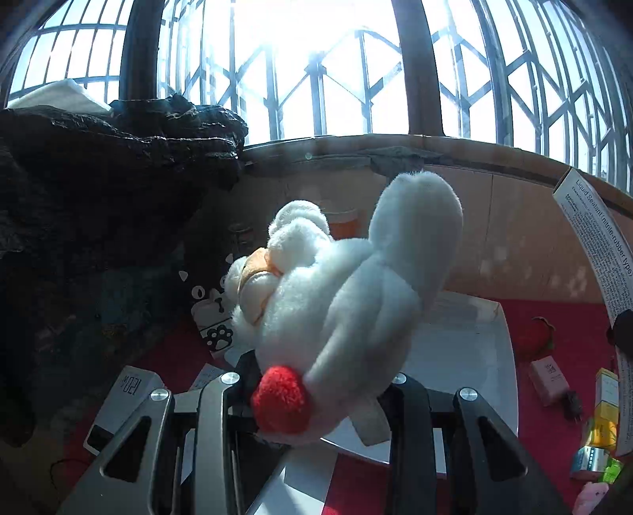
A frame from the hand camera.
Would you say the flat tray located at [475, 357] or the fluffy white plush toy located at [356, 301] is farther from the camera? The flat tray
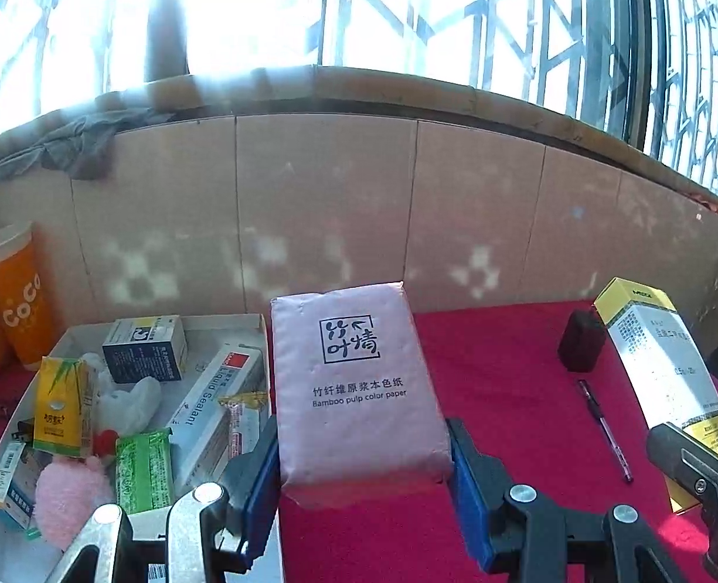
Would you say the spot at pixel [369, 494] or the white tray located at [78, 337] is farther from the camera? The white tray located at [78, 337]
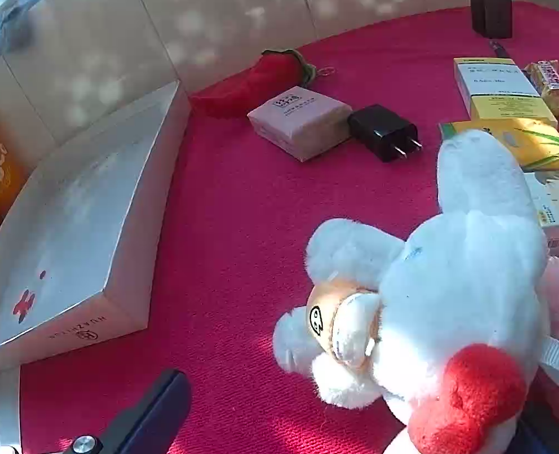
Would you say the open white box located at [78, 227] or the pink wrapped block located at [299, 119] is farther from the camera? The open white box
